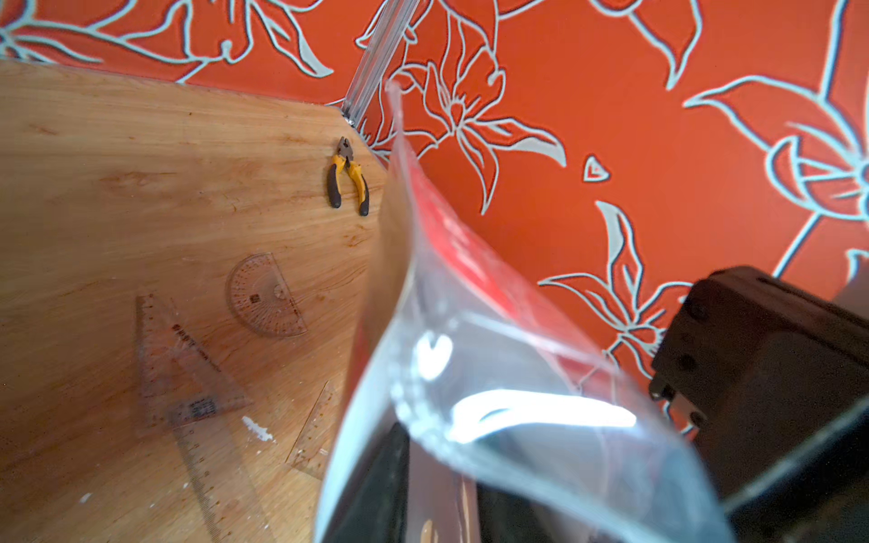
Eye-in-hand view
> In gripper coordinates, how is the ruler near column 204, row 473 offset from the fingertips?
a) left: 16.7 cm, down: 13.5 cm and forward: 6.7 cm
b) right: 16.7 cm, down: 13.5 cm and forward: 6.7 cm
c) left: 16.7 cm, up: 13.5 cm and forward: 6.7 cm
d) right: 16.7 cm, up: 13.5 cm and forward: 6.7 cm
a
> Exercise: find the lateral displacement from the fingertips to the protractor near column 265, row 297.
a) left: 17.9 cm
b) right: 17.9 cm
a
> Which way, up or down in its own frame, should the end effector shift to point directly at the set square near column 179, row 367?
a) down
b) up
a
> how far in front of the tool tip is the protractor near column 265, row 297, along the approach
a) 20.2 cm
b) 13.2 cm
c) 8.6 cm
a
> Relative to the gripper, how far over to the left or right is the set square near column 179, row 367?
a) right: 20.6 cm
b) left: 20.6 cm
b
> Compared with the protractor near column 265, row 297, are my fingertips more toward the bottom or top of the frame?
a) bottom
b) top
a
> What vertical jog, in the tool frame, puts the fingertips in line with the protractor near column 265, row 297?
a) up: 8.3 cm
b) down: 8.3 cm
b
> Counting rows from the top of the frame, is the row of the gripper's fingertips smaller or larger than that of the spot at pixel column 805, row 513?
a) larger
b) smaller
b
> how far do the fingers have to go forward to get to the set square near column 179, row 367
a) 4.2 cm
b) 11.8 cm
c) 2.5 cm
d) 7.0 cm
b
